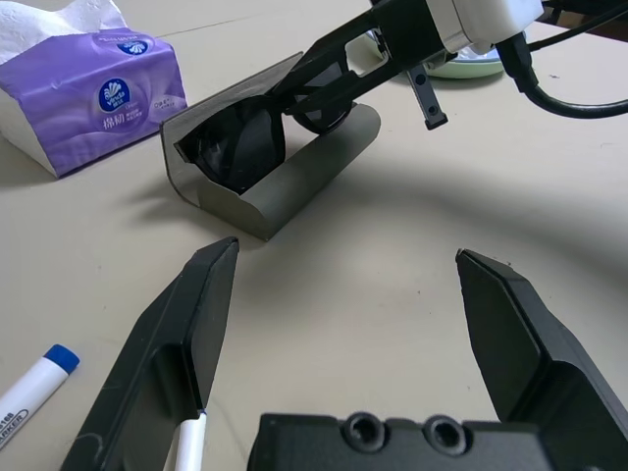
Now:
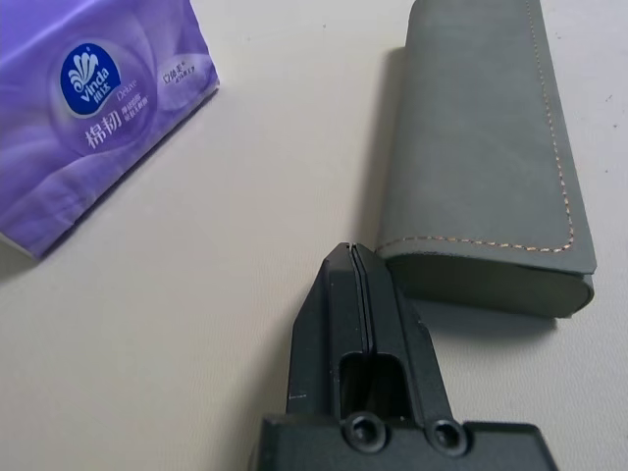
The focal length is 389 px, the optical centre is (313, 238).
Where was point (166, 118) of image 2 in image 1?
[150, 126]
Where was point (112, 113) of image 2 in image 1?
[120, 114]
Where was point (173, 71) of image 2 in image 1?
[160, 102]
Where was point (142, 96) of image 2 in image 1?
[139, 110]
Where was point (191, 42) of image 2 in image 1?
[175, 90]
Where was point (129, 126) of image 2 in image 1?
[128, 123]
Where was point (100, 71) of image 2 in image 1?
[120, 92]
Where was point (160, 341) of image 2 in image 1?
[107, 221]
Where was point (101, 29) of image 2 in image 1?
[127, 74]
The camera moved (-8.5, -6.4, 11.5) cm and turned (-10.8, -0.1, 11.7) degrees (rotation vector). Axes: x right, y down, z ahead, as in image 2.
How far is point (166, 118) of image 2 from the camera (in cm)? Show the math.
Match in image 1: (150, 126)
Lens distortion: small
Corrected for the turn = (150, 126) rotated by (10.8, 0.1, -11.7) degrees = (111, 81)
Parallax in x = 111 - 166 = -55 px
Pixels from centre = 111 - 313 = -202 px
Depth = (focal length * move right - pixels from centre * move ahead) / parallax = (389 * (-8.5) - (-202) * 11.5) / (-55) = (-3306.5 - (-2323)) / (-55) = -983.5 / (-55) = 17.9 cm
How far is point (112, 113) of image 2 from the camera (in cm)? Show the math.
Match in image 1: (120, 114)
Lens distortion: small
Corrected for the turn = (120, 114) rotated by (10.8, 0.1, -11.7) degrees = (76, 74)
Parallax in y = 74 - 113 = -39 px
Pixels from centre = 74 - 238 = -164 px
Depth = (focal length * move down - pixels from centre * move ahead) / parallax = (389 * (-6.4) - (-164) * 11.5) / (-39) = (-2489.6 - (-1886)) / (-39) = -603.6 / (-39) = 15.5 cm
